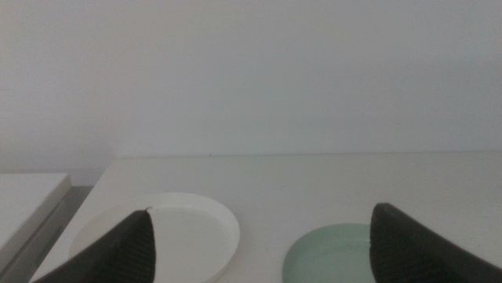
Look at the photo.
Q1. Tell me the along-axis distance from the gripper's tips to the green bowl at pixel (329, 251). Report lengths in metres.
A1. I'd say 0.248 m.

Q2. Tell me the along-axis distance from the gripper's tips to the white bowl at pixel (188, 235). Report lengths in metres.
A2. I'd say 0.279 m.

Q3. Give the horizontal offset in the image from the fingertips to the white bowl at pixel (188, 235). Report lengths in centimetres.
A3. Just about 8.2 cm to the left.

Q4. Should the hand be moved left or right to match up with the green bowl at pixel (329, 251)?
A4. I'd say right.

